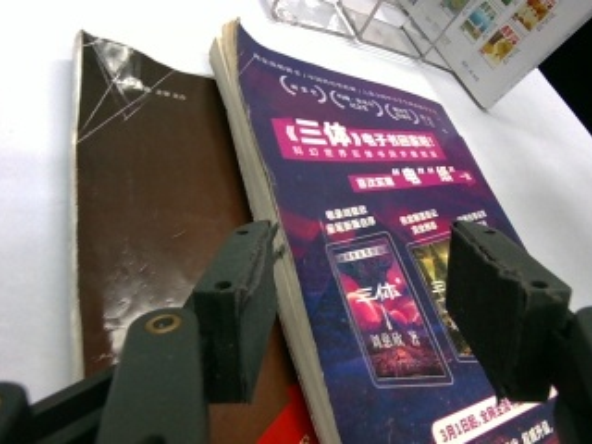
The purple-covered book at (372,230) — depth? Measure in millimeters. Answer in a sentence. The distance from the camera to the purple-covered book at (372,230) comes out to 184 mm.
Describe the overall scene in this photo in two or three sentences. Two dark gripper fingers reach in over a pair of printed items lying on a white surface. One is a thick purple and blue book or magazine with Chinese text and pink banners, and beside it is a brown one with a worn, shiny cover. A clear rack-like item and a sheet or box with small colourful pictures sit at the top of the view.
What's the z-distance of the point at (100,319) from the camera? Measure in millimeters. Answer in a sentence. The point at (100,319) has a depth from the camera of 130 mm.
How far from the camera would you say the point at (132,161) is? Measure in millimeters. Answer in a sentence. From the lens, the point at (132,161) is about 167 mm away.
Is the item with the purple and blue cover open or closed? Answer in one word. Closed
